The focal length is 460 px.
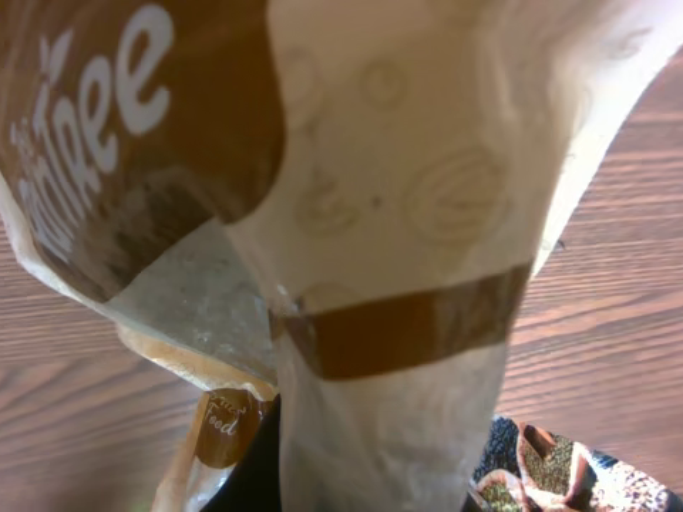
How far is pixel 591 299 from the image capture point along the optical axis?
211mm

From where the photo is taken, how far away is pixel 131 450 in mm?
244

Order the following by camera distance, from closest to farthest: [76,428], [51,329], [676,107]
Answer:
[676,107]
[51,329]
[76,428]

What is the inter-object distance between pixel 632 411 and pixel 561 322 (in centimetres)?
8.9

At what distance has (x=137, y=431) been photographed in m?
0.24

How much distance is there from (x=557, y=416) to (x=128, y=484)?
243 mm

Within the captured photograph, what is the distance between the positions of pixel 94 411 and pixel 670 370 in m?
0.29

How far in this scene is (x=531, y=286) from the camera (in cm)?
20.4

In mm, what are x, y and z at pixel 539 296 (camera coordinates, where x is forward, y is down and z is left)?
(207, 18, -88)

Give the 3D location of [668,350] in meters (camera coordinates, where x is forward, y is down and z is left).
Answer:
(0.232, 0.047, -0.161)

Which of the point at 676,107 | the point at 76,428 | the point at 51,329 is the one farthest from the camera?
the point at 76,428

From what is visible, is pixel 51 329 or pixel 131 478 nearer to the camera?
pixel 51 329

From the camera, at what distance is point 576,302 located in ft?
0.69

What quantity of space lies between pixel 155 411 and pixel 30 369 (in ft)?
0.20

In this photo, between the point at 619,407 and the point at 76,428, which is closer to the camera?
the point at 76,428

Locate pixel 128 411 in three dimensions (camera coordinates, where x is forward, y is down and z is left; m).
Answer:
(0.227, 0.078, 0.107)

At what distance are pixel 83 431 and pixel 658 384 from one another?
0.988 feet

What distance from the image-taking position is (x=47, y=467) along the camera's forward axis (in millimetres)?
247

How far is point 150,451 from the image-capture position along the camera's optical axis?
0.24 metres

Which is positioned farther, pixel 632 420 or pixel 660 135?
pixel 632 420

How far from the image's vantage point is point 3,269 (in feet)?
0.59

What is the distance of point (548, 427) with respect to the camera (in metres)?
0.26
